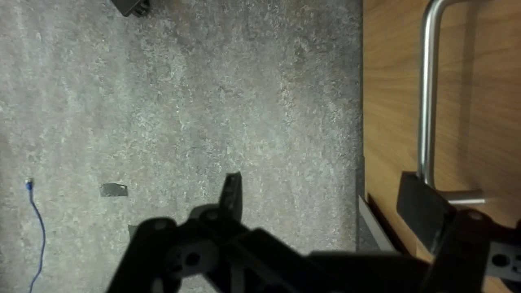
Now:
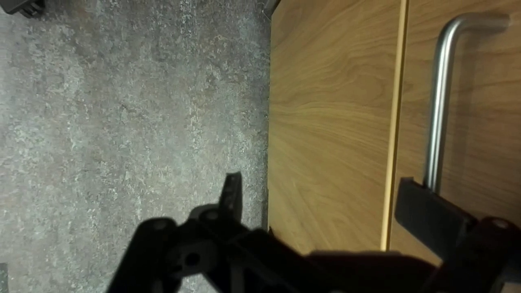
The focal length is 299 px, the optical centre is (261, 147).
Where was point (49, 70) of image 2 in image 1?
[158, 61]
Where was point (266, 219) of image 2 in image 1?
[362, 186]
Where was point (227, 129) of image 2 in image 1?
[318, 100]
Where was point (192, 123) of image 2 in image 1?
[283, 98]
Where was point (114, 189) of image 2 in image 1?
[218, 162]
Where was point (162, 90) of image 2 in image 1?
[254, 69]
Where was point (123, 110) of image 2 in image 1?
[221, 90]
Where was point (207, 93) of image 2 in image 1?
[296, 66]
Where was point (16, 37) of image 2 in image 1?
[130, 36]
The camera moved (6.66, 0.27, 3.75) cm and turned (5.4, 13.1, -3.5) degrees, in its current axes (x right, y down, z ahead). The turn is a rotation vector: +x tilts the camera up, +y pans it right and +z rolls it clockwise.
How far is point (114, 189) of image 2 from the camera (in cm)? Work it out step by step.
Match in image 1: (218, 162)
Lens distortion: small
Corrected for the turn = (218, 162) rotated by (-5.4, -13.1, 3.5) degrees = (142, 187)
Disparity in x = 142 − 114 = 28 px
Pixels from centre = 142 − 261 = -119 px
Depth = (focal length × move right − pixels from centre × move ahead) / disparity = (299 × 6.66 − (-119) × 3.75) / 28 = (1991.34 − (-446.25)) / 28 = 2437.59 / 28 = 87.1 cm
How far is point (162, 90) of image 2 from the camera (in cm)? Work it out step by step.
Match in image 1: (254, 69)
Lens distortion: small
Corrected for the turn = (254, 69) rotated by (-5.4, -13.1, 3.5) degrees = (189, 94)
Disparity in x = 189 − 162 = 27 px
Pixels from centre = 189 − 261 = -72 px
Depth = (focal length × move right − pixels from centre × move ahead) / disparity = (299 × 6.66 − (-72) × 3.75) / 27 = (1991.34 − (-270)) / 27 = 2261.34 / 27 = 83.8 cm
